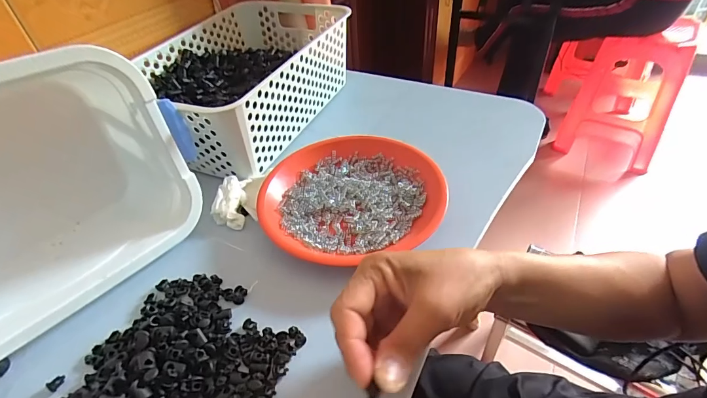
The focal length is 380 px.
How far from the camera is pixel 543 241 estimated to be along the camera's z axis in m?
1.347

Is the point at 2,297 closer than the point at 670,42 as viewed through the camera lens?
Yes

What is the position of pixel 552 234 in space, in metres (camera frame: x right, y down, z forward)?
(0.706, 0.124, 1.346)

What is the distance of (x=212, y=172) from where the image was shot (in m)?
0.462

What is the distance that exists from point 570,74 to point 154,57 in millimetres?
1701

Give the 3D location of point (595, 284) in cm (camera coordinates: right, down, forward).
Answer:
(19.3, 6.8, 30.3)

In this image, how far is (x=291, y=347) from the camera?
304mm

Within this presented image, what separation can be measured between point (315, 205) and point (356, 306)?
7.47 inches

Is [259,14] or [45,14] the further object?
[259,14]

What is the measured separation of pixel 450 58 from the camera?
5.606 ft

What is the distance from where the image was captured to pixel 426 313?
22.8 cm

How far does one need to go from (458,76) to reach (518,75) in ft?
1.320

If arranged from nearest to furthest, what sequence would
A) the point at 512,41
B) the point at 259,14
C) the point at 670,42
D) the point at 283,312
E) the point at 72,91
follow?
1. the point at 283,312
2. the point at 72,91
3. the point at 259,14
4. the point at 670,42
5. the point at 512,41

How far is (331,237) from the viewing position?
38.1cm

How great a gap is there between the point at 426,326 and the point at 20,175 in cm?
44.5

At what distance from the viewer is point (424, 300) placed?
23.2 centimetres

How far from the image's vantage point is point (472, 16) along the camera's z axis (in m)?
1.412

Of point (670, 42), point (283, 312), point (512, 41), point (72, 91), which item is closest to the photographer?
point (283, 312)

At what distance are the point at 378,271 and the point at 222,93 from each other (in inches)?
13.33

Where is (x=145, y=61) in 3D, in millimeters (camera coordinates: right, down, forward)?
(-266, -175, 485)

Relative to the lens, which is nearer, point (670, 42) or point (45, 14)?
point (45, 14)

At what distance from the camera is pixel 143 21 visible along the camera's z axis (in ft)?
1.617

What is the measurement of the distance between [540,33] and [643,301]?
1381mm
